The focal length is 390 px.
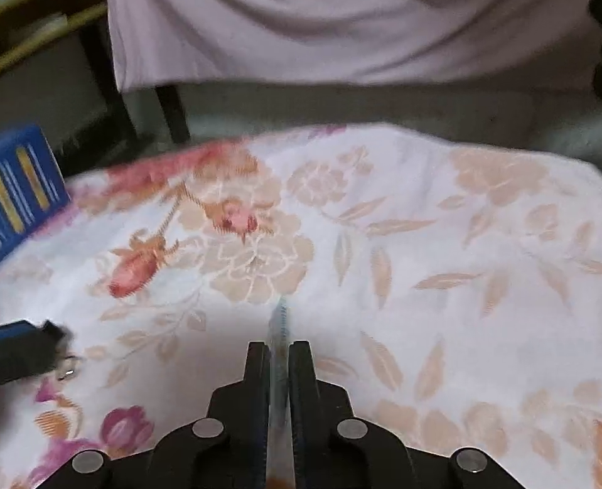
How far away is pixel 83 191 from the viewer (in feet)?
0.976

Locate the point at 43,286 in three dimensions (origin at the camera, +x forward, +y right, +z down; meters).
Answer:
(0.190, -0.151, 0.024)

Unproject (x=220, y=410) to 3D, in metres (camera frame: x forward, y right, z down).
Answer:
(0.086, -0.019, 0.040)

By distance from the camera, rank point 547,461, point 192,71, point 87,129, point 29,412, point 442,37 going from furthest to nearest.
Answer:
1. point 87,129
2. point 192,71
3. point 442,37
4. point 29,412
5. point 547,461

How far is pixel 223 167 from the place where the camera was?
0.802ft

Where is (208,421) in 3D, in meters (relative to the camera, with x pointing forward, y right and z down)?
(0.079, -0.021, 0.040)

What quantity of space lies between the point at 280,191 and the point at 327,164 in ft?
0.115

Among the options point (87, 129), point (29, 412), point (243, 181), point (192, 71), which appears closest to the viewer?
point (29, 412)

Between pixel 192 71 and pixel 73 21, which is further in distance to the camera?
pixel 192 71

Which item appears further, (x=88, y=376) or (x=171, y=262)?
(x=171, y=262)

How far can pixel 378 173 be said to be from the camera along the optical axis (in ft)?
0.722

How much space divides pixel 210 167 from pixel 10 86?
1167 mm

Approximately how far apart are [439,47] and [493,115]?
25.1 centimetres

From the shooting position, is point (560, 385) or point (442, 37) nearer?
point (560, 385)

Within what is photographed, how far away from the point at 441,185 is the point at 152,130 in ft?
4.568

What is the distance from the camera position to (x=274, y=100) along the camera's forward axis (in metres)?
1.112

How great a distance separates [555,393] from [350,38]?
0.887 metres

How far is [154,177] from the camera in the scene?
10.34 inches

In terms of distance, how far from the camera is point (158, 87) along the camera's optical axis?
3.783 feet

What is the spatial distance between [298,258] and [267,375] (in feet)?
0.306

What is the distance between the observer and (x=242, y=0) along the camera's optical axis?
0.809 meters

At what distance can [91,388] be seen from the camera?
0.460ft

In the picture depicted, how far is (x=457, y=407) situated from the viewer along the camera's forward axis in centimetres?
12.6
